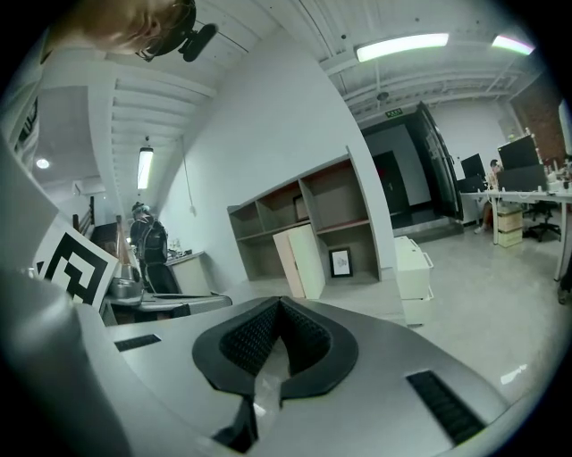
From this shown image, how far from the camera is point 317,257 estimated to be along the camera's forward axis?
0.620 metres

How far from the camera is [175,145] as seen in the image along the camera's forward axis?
1.649 metres

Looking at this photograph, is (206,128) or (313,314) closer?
(313,314)

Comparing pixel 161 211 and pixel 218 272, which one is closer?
pixel 218 272

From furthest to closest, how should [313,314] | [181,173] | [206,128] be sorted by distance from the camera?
[181,173]
[206,128]
[313,314]

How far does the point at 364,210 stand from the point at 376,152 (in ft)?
12.705

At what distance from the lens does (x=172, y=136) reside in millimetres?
1445

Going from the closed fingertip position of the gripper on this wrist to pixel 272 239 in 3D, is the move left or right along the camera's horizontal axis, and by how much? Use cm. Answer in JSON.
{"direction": "left", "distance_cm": 7.5}

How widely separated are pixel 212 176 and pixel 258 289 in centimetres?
113.6

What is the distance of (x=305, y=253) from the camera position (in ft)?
1.776

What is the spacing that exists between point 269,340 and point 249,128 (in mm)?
1171

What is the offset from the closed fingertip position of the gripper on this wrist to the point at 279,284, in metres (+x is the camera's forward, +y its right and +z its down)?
(0.708, -0.021, 0.299)

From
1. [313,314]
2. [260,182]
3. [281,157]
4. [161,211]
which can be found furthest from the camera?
[161,211]

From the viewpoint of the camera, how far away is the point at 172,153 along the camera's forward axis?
1.766 m

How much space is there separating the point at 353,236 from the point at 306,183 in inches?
14.67

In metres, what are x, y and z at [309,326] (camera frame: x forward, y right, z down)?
(0.072, 0.016, 0.060)

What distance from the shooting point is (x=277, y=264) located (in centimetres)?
96.1

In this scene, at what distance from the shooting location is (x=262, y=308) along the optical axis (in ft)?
0.289

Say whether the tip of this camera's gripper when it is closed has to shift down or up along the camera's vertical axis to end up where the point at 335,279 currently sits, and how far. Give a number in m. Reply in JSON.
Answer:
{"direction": "down", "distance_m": 0.217}

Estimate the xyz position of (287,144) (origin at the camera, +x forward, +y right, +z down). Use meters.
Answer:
(0.741, 0.022, -0.516)

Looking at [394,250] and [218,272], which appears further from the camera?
[218,272]

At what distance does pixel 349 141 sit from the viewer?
0.569 meters

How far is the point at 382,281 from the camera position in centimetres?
48.7

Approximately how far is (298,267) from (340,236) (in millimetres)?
303

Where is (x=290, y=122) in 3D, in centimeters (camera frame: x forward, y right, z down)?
(69.8, 4.4, -64.9)

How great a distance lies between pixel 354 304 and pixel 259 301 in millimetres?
484

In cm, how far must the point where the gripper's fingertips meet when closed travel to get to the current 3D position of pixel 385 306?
47.3
